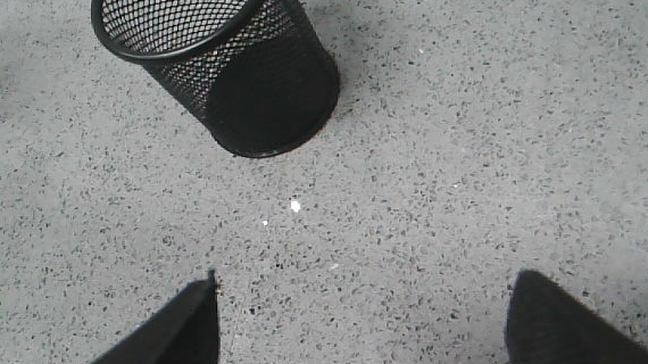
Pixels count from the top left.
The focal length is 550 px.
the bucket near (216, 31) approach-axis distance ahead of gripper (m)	0.129
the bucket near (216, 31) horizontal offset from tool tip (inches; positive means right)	-2.3
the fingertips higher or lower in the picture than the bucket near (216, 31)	lower
